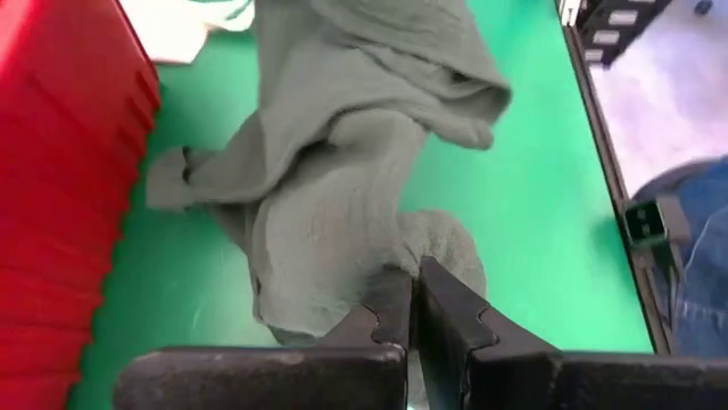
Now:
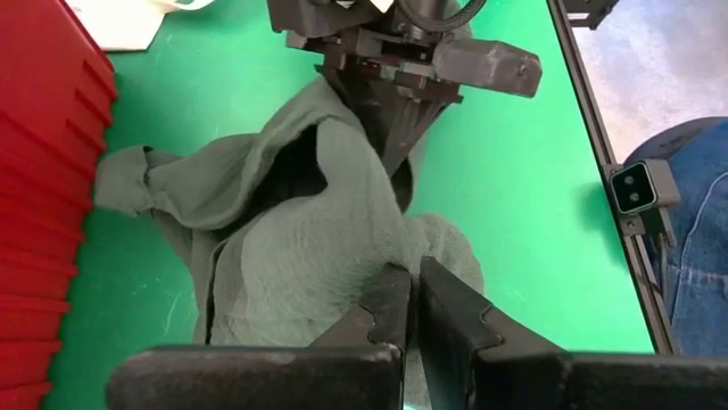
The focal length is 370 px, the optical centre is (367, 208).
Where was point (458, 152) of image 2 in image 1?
[479, 177]
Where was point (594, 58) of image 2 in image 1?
[606, 96]
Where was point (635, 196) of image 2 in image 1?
[646, 229]
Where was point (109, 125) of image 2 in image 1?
[151, 132]
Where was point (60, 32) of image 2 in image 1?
[122, 45]
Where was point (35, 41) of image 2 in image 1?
[102, 52]
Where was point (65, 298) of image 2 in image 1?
[99, 292]
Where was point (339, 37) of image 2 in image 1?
moved
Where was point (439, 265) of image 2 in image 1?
on the gripper
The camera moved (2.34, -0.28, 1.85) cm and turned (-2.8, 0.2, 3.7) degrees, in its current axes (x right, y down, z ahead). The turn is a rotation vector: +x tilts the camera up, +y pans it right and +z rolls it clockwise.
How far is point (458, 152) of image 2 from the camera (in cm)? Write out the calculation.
In image 1: (479, 177)
Lens distortion: small
Without the rotation = (479, 177) rotated by (2.8, -0.2, -3.7) degrees = (475, 152)
Shift in x = 475 - 458 = 17 px
Pixels from centre = 475 - 367 = 108 px
Depth = (focal length * move right - pixels from centre * move ahead) / shift = (370 * 2.34 - 108 * 1.85) / 17 = (865.8 - 199.8) / 17 = 666 / 17 = 39.2 cm
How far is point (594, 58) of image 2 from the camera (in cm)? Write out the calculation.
In image 1: (606, 96)
Lens distortion: small
Without the rotation = (606, 96) rotated by (2.8, -0.2, -3.7) degrees = (600, 61)
Shift in x = 600 - 594 = 6 px, too small to triangulate
Estimated depth ~ 149.4 cm
